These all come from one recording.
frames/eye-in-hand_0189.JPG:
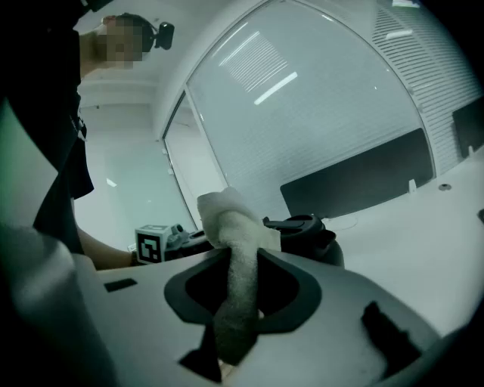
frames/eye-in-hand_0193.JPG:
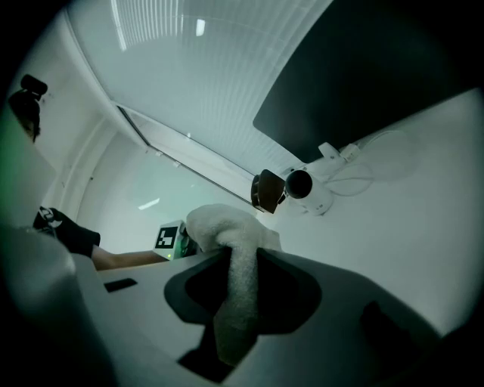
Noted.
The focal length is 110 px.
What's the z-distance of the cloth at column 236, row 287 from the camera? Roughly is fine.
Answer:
The cloth at column 236, row 287 sits about 8 cm away.
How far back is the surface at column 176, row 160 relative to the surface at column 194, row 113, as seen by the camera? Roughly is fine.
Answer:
111 cm more distance.
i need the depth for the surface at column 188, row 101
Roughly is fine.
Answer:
I'd estimate 37 cm.
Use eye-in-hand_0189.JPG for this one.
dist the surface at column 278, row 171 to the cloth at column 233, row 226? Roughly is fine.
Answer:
That's roughly 58 cm.
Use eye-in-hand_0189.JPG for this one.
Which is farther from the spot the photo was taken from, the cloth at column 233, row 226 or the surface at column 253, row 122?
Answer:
The surface at column 253, row 122, by depth.
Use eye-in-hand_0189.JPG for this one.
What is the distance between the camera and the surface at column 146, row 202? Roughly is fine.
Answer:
The surface at column 146, row 202 sits about 120 cm away.
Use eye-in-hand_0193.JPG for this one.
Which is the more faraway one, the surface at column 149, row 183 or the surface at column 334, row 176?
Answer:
The surface at column 149, row 183, it's more distant.
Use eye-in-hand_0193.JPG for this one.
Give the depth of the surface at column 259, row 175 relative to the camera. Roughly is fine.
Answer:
55 cm, roughly.
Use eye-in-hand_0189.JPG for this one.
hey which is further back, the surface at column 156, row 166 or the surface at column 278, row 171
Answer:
The surface at column 156, row 166 is the farther one.
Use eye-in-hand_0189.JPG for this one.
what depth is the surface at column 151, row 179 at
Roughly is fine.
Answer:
131 cm or so.
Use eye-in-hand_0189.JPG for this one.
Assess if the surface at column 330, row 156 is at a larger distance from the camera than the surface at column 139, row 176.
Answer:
No.
